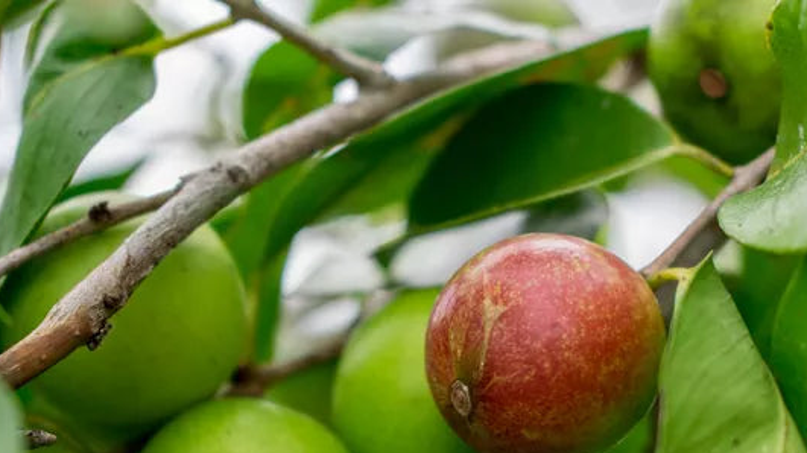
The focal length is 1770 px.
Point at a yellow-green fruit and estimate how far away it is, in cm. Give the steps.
Position in the image: (143, 332)
Edge pixels: (3, 304), (243, 341)
Apparent span = √((243 − 3)² + (341 − 304)²) = 243 px
Physical span ≈ 2.9 cm
Depth = focal length × physical span ÷ apparent span = 1770 × 2.9 ÷ 243 = 21.1 cm
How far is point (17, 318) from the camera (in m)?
0.207
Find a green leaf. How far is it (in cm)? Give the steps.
Position in the image: (537, 152)
Edge pixels: (412, 195), (652, 116)
Apparent span = √((652 − 412)² + (195 − 116)²) = 253 px
Physical span ≈ 3.3 cm
Depth = focal length × physical span ÷ apparent span = 1770 × 3.3 ÷ 253 = 23.1 cm
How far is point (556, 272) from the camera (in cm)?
18.5
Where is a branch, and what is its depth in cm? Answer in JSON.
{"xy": [219, 193], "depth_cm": 19.9}
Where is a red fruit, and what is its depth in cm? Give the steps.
Position in the image: (544, 350)
Edge pixels: (438, 405), (651, 292)
Apparent span = √((651 − 438)² + (405 − 292)²) = 241 px
Physical span ≈ 2.5 cm
Depth = focal length × physical span ÷ apparent span = 1770 × 2.5 ÷ 241 = 18.4 cm
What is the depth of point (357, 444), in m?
0.225
